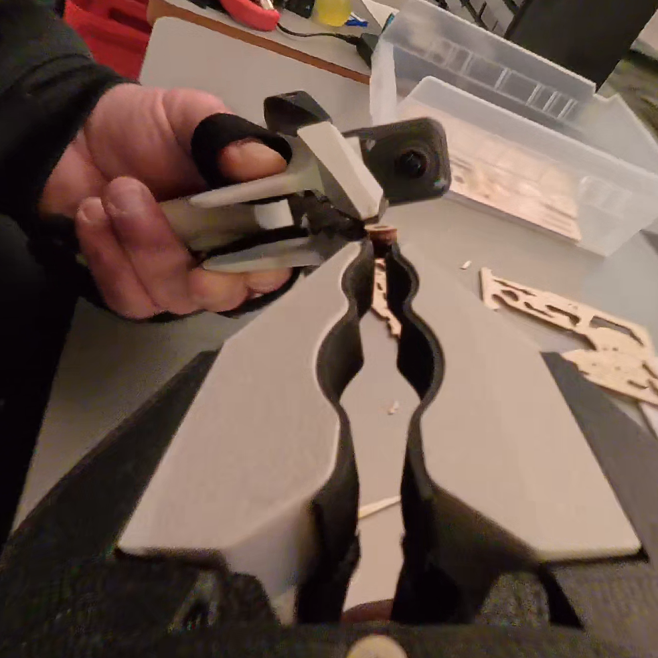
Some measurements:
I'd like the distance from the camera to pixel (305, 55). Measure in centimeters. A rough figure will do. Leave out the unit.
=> 59
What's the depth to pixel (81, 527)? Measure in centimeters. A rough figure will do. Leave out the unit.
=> 7
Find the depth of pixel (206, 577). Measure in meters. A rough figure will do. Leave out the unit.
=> 0.06
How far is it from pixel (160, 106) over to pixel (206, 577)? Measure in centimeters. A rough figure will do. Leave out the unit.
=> 22
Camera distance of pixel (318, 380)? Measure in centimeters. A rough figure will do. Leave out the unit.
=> 9
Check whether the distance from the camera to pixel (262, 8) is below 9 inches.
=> No
